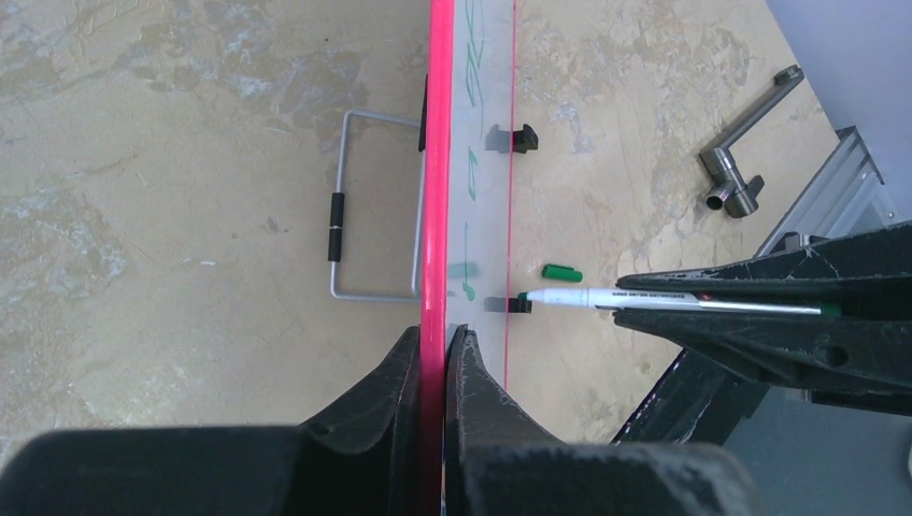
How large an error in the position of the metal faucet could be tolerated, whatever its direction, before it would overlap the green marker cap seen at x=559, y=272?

7.2 inches

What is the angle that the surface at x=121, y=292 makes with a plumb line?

90 deg

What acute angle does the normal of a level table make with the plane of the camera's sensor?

69 deg

